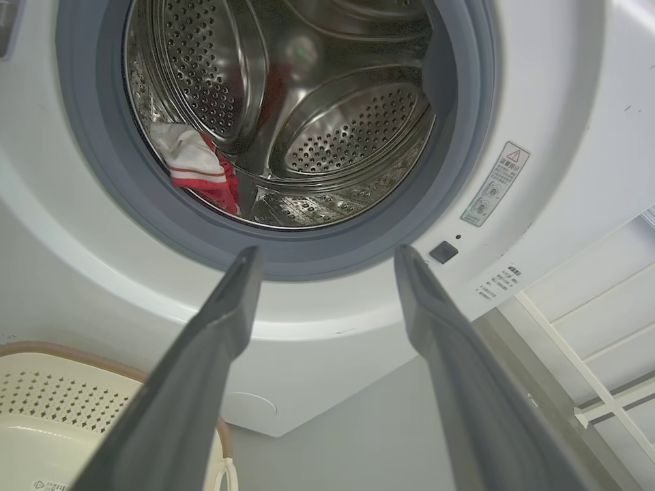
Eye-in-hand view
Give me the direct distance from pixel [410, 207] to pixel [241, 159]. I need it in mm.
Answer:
473 mm
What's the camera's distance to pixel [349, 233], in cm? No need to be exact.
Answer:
Depth: 37 cm.
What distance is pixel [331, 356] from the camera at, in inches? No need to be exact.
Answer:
Pixel [331, 356] sits about 17 in away.
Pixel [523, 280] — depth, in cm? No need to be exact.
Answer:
35 cm, roughly.
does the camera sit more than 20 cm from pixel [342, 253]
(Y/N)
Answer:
Y
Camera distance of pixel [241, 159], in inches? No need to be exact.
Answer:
27 in from the camera.
